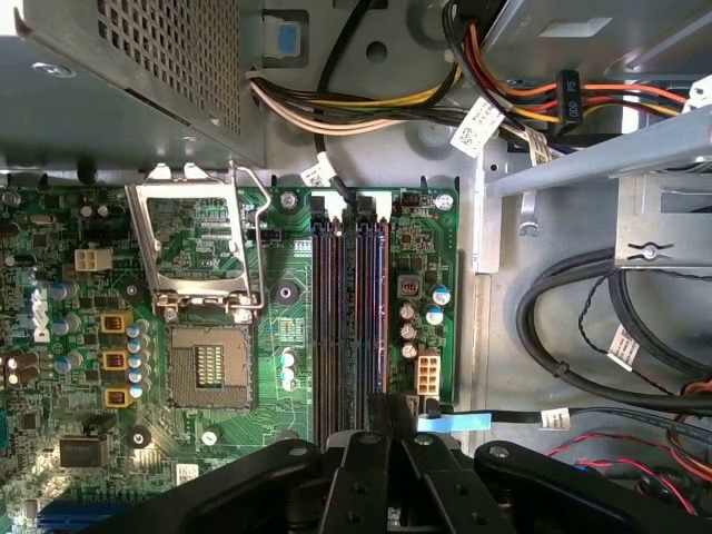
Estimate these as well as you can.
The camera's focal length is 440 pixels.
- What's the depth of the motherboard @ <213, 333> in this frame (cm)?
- 21.0 cm or so.
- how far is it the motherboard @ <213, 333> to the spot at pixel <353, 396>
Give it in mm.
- 73 mm or so.
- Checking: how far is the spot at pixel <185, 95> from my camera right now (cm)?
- Somewhere near 11.9 cm.
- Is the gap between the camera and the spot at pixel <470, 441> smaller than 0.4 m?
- Yes.
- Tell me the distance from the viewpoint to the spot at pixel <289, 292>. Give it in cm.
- Around 20.9 cm.
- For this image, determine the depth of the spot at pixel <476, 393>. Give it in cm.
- About 22.7 cm from the camera.
